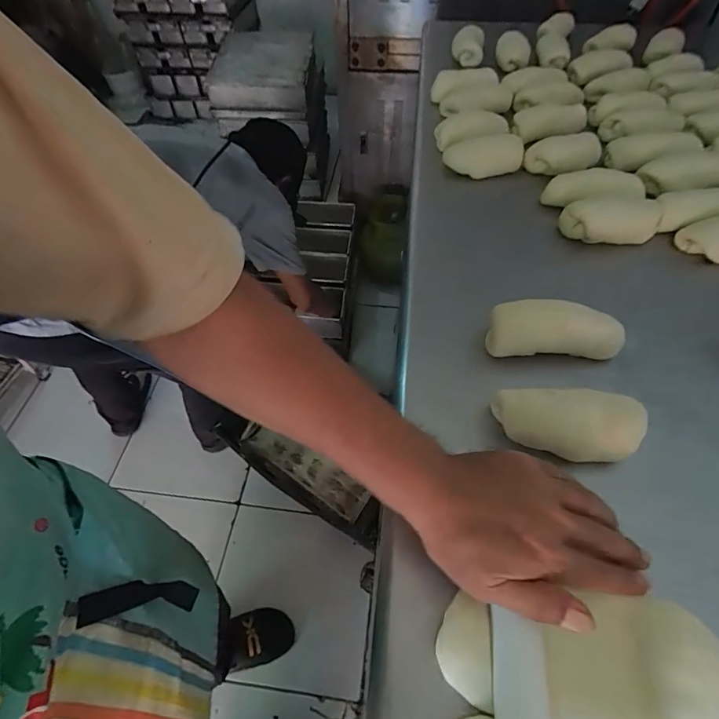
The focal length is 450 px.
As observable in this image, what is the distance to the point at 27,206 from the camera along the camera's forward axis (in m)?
0.186

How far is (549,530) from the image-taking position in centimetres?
29.2

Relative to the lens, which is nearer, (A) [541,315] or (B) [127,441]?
(A) [541,315]

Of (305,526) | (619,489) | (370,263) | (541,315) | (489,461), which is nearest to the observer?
(489,461)

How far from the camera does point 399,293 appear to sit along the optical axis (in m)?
1.768

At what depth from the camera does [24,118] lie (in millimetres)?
178

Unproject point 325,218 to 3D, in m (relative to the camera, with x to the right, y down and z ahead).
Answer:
(-0.134, -0.554, 1.758)

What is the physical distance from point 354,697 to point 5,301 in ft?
3.817

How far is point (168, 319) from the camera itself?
24.4 centimetres

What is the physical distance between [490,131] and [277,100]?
150.0cm

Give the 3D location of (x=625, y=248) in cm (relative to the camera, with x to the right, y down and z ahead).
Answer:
(32.8, -13.7, 55.1)

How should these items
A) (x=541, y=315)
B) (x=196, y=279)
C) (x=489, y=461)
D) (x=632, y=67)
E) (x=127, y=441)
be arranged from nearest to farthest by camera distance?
(x=196, y=279), (x=489, y=461), (x=541, y=315), (x=632, y=67), (x=127, y=441)

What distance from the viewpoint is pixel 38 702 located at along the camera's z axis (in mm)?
245

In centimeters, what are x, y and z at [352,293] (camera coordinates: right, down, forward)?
(-3.1, -27.7, 186.5)

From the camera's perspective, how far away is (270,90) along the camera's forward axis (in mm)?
1798

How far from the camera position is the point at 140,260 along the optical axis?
0.219 metres

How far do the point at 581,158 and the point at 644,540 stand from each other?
0.527 meters

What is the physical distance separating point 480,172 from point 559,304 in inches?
12.00

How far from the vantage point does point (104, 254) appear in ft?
0.690

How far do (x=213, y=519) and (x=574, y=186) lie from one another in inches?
47.86

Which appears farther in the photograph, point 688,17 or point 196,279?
point 688,17

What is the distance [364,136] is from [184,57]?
4.558 feet

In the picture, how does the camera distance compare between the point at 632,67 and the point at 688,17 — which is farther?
the point at 688,17
